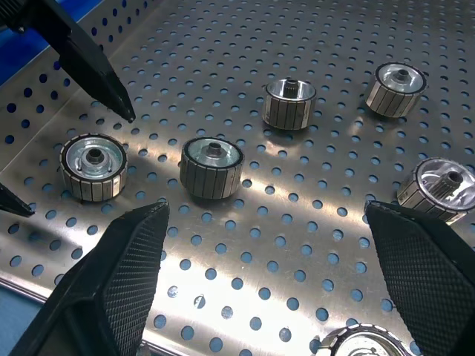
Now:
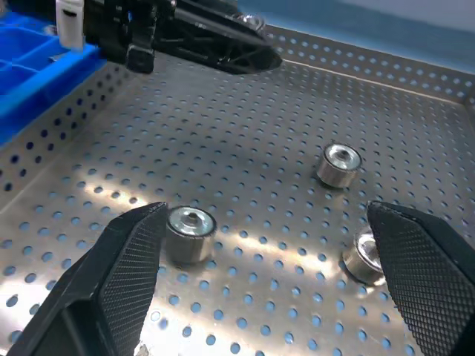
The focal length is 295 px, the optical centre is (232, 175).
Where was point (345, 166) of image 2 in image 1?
[403, 89]
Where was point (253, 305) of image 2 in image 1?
[286, 248]
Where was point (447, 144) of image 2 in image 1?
out of view
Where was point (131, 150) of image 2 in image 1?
[152, 85]
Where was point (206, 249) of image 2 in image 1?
[231, 185]
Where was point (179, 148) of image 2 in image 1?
[204, 80]
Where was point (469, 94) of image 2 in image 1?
out of view
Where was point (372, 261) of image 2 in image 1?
[436, 199]
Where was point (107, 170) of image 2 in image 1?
hidden
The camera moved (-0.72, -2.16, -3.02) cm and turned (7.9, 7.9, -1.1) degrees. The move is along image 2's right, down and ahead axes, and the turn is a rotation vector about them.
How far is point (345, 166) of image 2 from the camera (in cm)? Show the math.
In image 1: (403, 89)
Lens distortion: small
Without the rotation = (403, 89) rotated by (-7.9, -7.9, 1.1) degrees = (350, 138)
Shift in y = 138 − 166 = -28 px
Pixels from centre = 138 − 175 = -37 px
Depth = (focal length × move down − pixels from centre × move ahead) ÷ shift = (295 × (-2.16) − (-37) × (-3.02)) ÷ (-28) = (-637.2 − 111.74) ÷ (-28) = -748.94 ÷ (-28) = 26.7 cm
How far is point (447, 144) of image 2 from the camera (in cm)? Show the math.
In image 1: out of view, so can't triangulate
Estimated depth ≈ 35.4 cm
